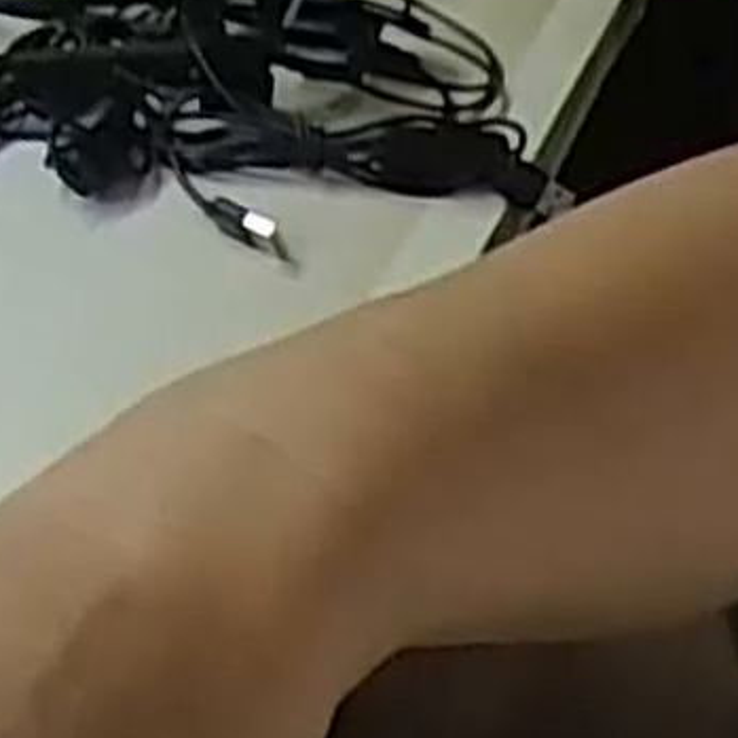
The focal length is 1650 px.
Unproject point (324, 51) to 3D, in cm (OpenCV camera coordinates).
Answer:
(-1.6, -11.4, 59.1)

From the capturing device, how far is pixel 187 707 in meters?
0.179

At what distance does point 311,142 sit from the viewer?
55.7 centimetres

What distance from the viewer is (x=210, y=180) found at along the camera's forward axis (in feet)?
1.802

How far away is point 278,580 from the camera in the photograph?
0.196 m

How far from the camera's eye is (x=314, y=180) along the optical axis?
55.4cm

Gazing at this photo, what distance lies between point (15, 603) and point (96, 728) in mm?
20

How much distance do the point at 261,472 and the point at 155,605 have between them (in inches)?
1.22

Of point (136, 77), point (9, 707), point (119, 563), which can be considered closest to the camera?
point (9, 707)

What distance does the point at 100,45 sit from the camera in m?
0.604

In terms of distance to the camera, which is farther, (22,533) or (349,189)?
(349,189)

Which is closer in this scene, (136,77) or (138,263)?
(138,263)

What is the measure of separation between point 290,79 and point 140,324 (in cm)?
14.7

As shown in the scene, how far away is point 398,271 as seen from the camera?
52.7 centimetres

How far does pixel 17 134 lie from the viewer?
57.7cm

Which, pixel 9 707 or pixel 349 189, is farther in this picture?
pixel 349 189

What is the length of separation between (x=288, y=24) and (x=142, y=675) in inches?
17.36

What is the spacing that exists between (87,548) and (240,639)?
0.068ft

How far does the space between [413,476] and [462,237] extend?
32.4cm

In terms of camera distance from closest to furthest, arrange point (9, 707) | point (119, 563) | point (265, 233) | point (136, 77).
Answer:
point (9, 707)
point (119, 563)
point (265, 233)
point (136, 77)

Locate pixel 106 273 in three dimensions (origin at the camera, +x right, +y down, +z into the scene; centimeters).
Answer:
(-8.2, -3.0, 51.4)

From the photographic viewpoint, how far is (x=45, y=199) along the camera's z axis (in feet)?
1.771

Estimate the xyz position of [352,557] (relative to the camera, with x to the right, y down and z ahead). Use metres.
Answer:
(-0.002, 0.024, 0.209)
